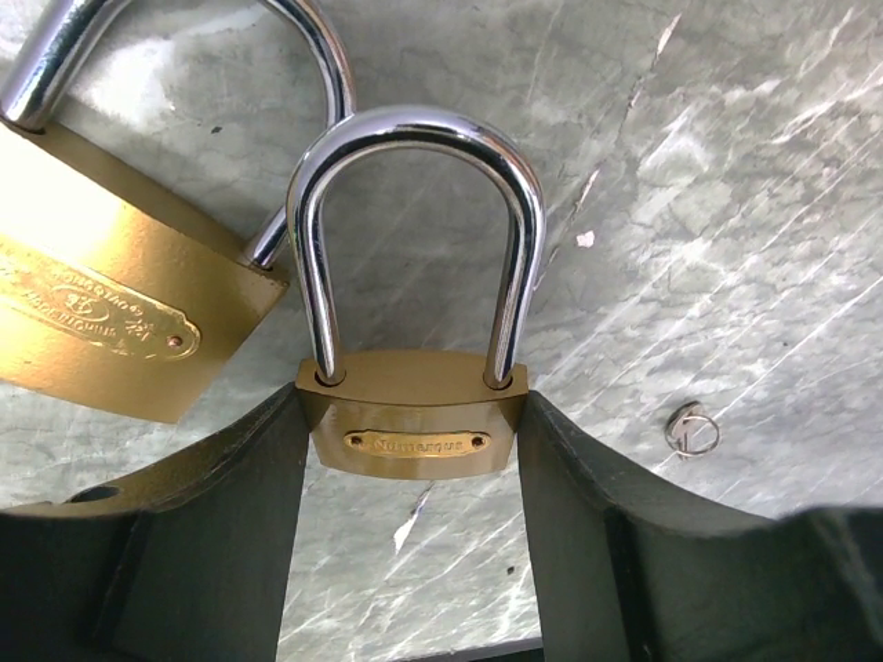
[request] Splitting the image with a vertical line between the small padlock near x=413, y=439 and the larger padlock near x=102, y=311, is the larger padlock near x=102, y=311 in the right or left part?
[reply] left
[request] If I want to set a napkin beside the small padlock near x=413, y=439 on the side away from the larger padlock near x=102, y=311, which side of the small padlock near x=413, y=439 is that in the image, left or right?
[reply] right
